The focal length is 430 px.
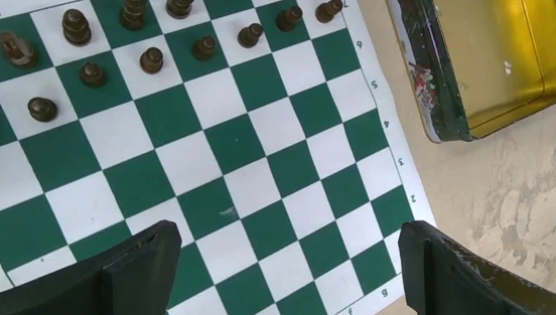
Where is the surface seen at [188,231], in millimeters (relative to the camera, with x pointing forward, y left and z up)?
(325, 64, -55)

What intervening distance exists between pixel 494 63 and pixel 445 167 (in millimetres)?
123

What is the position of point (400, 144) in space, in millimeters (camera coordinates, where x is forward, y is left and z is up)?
(388, -112, 12)

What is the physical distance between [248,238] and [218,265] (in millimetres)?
30

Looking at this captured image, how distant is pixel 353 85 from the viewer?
371 mm

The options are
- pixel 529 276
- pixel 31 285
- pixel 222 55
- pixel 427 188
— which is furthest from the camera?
pixel 529 276

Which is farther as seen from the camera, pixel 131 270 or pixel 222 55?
pixel 222 55

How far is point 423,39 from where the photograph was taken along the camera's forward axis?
0.359m

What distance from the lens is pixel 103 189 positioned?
0.306 meters

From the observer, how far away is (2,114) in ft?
0.942

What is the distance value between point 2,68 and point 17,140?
4.6 centimetres

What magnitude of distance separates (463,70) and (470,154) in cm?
8.3

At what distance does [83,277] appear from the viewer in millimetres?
94

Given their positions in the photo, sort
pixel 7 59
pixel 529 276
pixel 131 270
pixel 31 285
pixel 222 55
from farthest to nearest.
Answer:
pixel 529 276 > pixel 222 55 > pixel 7 59 > pixel 131 270 > pixel 31 285

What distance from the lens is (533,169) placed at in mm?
448

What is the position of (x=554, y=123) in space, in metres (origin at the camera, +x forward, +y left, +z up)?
(0.461, -0.313, 0.039)

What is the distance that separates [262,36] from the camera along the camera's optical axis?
0.344 meters

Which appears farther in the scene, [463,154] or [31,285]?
[463,154]

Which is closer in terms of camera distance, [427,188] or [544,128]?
[427,188]

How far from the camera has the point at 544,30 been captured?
1.392ft

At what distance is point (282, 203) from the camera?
349 mm

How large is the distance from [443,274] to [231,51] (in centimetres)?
26.7

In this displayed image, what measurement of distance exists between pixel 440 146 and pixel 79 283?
373 millimetres
